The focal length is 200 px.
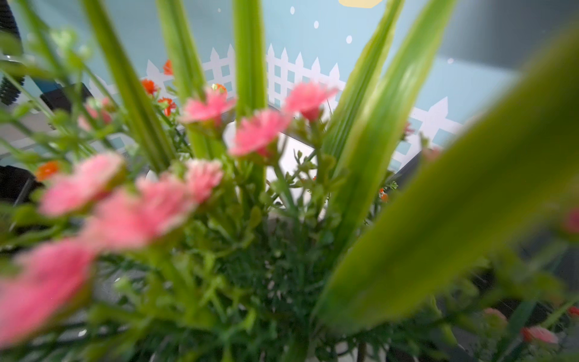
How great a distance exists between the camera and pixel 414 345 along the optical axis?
0.062 meters

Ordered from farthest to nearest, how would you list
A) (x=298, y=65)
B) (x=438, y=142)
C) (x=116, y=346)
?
(x=298, y=65)
(x=438, y=142)
(x=116, y=346)

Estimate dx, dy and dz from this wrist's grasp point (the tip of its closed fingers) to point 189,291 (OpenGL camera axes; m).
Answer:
(-0.030, 0.018, 0.033)

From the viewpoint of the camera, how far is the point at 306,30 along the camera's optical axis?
20.59 inches

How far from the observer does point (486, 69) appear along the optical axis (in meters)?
0.321

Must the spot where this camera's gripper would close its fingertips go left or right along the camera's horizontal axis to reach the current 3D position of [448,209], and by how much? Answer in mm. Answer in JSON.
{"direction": "right", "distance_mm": 32}

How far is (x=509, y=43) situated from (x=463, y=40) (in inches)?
2.21

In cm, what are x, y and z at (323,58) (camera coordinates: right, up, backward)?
(10.0, 28.4, -52.2)

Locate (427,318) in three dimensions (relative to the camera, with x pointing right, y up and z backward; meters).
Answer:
(0.053, -0.049, -0.075)

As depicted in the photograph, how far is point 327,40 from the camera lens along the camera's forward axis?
0.494 m

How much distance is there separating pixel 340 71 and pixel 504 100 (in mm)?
531

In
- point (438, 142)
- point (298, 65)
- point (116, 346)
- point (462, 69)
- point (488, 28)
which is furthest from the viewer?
point (298, 65)

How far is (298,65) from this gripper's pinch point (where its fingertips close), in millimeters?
608

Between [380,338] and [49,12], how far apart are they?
655 mm

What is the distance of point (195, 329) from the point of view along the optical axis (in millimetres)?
68

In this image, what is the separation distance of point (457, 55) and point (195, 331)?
1.576ft

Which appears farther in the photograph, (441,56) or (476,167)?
(441,56)

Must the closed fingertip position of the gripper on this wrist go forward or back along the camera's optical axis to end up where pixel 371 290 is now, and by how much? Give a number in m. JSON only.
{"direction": "back", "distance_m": 0.041}

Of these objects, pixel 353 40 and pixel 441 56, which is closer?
pixel 441 56

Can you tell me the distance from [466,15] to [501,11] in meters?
0.039

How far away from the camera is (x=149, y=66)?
51.5 cm

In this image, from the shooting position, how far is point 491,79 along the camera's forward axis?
0.321 m

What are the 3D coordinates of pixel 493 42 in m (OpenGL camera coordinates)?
(0.314, 0.187, -0.304)

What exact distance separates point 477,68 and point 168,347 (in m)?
0.488

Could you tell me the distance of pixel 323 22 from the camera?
48.2 cm

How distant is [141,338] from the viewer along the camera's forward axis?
0.062 m

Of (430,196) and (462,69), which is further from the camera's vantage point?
(462,69)
